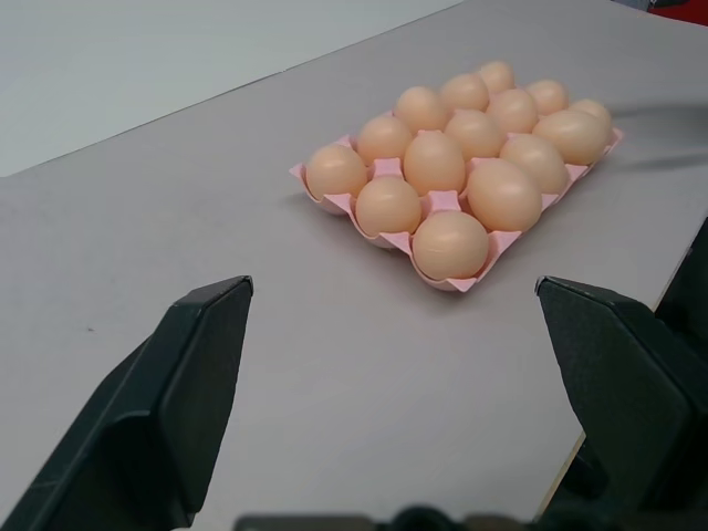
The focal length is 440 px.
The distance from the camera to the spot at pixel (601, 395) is 78 mm.
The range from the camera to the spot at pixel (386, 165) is 270 mm.
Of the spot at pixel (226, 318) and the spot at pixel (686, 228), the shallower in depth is the spot at pixel (226, 318).
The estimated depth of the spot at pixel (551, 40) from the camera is 510 mm.
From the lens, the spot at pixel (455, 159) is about 262 mm away.
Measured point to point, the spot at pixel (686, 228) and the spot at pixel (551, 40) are 331 mm apart.
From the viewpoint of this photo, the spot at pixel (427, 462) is 182 mm away.
